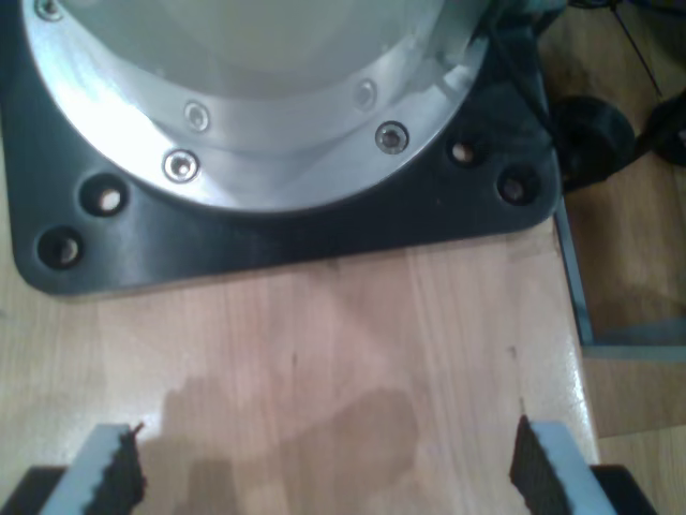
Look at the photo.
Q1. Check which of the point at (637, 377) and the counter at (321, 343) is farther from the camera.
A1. The point at (637, 377)

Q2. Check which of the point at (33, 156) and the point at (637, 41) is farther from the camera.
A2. The point at (637, 41)

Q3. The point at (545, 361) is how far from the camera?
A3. Around 176 millimetres

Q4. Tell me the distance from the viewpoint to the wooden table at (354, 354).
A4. Around 175 millimetres

